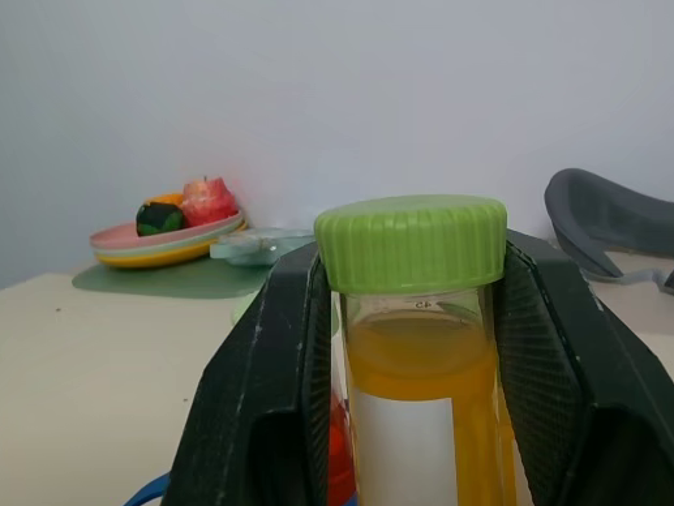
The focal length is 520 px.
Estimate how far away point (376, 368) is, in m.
0.087
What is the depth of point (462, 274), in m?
0.078
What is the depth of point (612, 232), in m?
0.481
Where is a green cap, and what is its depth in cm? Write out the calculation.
Pixel: (413, 244)
Opposite edges: (318, 245), (505, 245)
Size in pixels = 505 − 318 = 187 px
Actual size ≈ 3.0 cm
Distance from the camera = focal length × actual size ÷ size in pixels = 520 × 3.0 ÷ 187 = 8.3 cm
